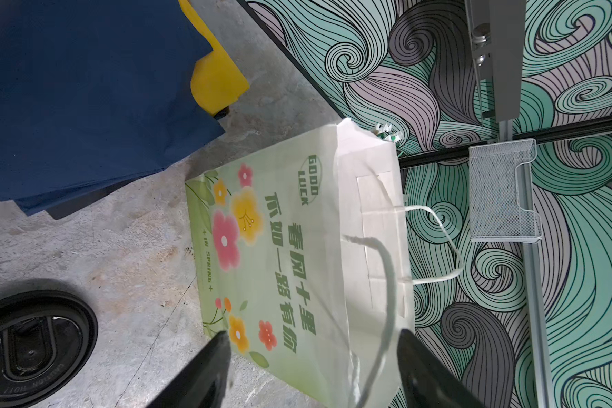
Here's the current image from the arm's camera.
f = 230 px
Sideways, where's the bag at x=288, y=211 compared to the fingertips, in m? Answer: 0.019 m left
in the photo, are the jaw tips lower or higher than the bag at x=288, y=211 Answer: lower
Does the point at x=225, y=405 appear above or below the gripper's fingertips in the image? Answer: below
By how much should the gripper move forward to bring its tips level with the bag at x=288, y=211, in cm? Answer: 10.5 cm
